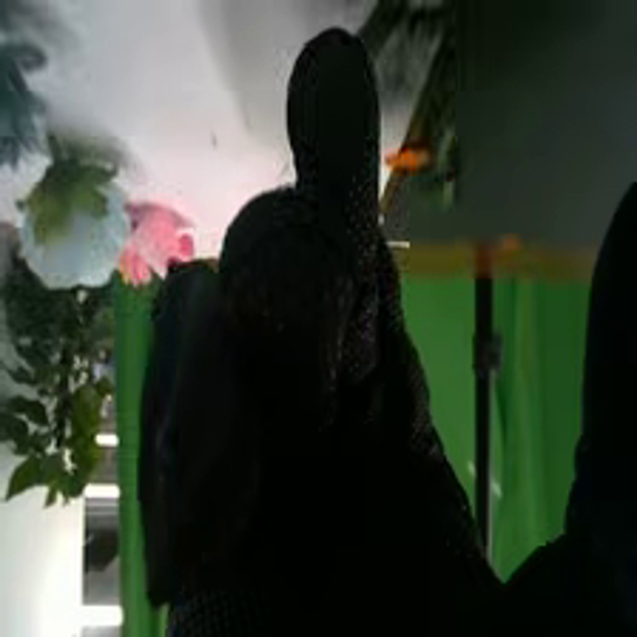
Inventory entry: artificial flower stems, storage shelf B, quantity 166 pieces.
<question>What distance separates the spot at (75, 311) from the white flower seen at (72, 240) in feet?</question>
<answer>9.5</answer>
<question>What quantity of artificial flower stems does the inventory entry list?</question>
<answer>The entry lists 166 pieces.</answer>
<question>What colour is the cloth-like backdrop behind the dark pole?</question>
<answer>Bright green</answer>
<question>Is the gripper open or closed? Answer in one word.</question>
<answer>Open</answer>
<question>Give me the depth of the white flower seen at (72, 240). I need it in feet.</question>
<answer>0.5</answer>
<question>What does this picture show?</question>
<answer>Dark gripper fingers stand in front of flowers, leaves and a green backdrop.</answer>
